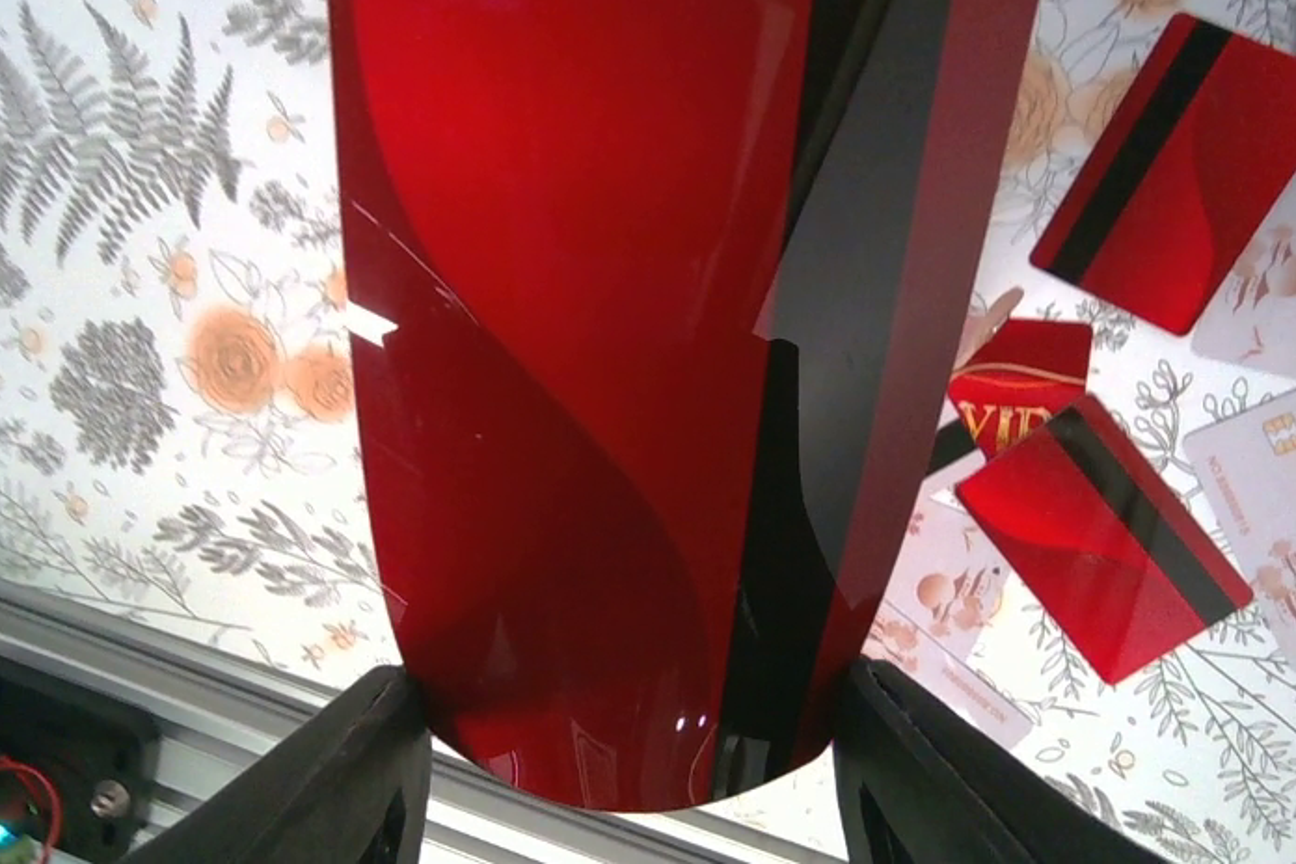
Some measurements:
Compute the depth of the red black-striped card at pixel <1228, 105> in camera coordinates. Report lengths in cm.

approximately 24.1 centimeters

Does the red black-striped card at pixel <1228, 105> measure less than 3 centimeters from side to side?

no

